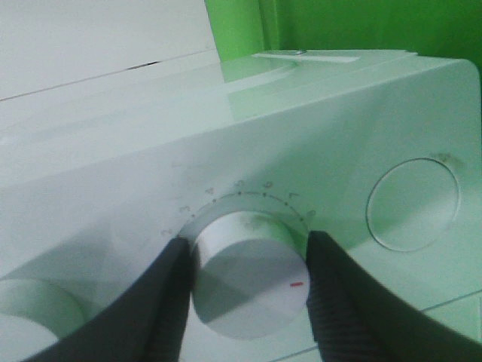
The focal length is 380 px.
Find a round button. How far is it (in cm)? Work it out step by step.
Location: (413, 204)
Opposite edges: (376, 241), (449, 168)
Apparent size = √((449 - 376)² + (241 - 168)²) = 103 px
Actual size ≈ 3.4 cm
Depth = focal length · actual size / apparent size = 380 · 3.4 / 103 = 12.5 cm
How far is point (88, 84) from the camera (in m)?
0.720
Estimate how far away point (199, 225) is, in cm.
11.8
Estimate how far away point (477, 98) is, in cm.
12.3
